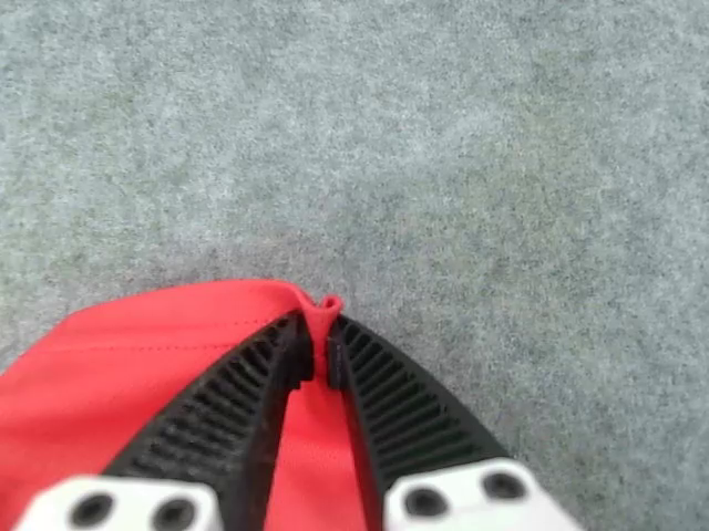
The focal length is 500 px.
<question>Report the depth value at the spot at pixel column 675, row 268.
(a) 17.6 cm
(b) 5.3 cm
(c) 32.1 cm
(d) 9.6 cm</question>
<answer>(a)</answer>
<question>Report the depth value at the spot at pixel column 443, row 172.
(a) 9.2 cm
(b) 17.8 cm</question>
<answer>(b)</answer>
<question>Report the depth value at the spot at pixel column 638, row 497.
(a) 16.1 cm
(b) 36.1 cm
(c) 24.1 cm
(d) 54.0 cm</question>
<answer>(a)</answer>
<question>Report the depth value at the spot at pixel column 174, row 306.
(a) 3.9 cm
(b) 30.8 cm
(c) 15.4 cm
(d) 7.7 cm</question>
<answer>(c)</answer>
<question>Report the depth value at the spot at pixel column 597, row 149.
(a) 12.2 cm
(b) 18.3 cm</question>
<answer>(b)</answer>
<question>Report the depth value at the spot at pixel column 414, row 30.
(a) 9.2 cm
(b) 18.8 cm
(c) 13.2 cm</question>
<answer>(b)</answer>
